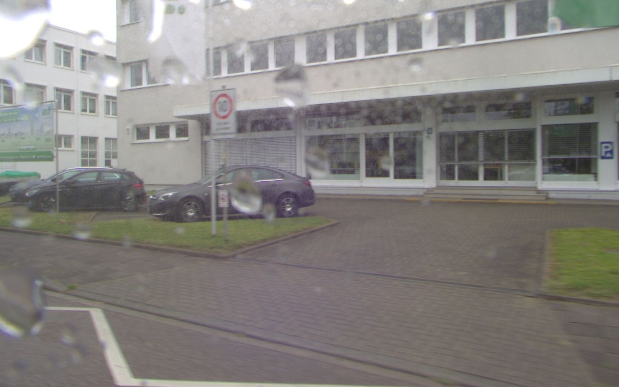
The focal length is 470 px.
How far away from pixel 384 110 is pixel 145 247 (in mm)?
13976

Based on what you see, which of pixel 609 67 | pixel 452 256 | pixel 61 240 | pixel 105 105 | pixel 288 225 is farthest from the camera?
pixel 105 105

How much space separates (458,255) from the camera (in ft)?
26.3

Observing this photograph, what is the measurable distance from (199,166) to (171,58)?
1594cm

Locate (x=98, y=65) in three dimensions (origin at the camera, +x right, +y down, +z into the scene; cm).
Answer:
(-1917, -1118, 4154)

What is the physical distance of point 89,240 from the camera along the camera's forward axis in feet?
31.4

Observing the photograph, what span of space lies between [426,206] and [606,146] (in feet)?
22.0

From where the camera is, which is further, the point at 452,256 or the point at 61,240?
the point at 61,240

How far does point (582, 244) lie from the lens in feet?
28.1

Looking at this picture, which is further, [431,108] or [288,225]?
[431,108]

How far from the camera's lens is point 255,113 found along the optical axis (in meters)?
21.7

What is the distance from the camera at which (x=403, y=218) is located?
13.1 m

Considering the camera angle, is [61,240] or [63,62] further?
[63,62]

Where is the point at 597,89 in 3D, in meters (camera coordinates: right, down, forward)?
(9.47, -3.33, 15.98)

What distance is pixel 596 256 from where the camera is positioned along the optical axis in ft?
24.3

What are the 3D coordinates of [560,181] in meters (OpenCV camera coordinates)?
(9.12, -0.44, 17.73)

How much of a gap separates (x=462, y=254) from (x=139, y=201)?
12347 mm

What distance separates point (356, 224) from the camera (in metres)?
12.0

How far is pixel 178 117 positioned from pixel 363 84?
30.2ft

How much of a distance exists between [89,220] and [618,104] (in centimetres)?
1780

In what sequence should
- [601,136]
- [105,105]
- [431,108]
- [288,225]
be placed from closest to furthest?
[288,225] < [601,136] < [431,108] < [105,105]

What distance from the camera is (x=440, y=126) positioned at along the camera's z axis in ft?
65.2

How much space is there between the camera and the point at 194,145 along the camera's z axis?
2485 centimetres
